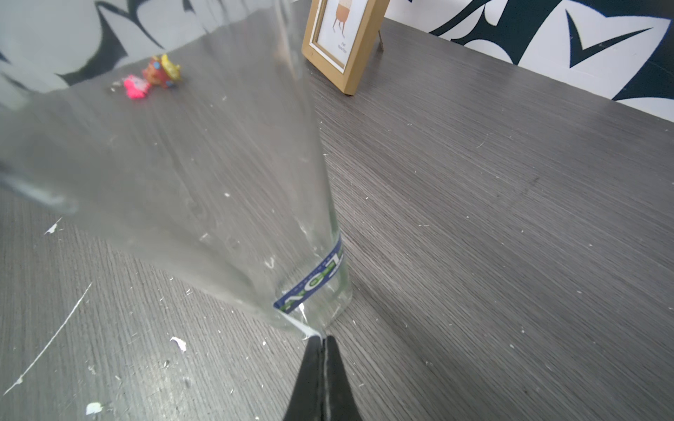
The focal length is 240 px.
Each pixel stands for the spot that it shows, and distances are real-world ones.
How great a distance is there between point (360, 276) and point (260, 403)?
0.346 feet

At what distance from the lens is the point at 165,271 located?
0.701 feet

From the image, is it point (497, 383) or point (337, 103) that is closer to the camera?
point (497, 383)

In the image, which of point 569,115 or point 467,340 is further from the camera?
point 569,115

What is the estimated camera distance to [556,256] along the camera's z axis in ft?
0.626

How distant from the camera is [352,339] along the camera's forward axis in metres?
0.170

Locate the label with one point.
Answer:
(313, 281)

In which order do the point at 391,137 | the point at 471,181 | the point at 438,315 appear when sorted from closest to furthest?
the point at 438,315, the point at 471,181, the point at 391,137

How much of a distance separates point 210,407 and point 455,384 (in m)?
0.161

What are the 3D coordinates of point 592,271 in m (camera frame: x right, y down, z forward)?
(0.206, 0.043, 0.182)

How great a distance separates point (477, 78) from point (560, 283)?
292 millimetres

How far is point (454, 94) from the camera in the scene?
1.076 ft

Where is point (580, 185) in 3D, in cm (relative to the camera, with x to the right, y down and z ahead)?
(24.5, -2.4, 22.8)

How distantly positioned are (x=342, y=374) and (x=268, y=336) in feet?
0.388

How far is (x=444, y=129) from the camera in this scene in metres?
0.286

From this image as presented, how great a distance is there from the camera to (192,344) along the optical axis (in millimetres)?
178

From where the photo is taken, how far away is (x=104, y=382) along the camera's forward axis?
0.170m

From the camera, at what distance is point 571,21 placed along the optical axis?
299 millimetres
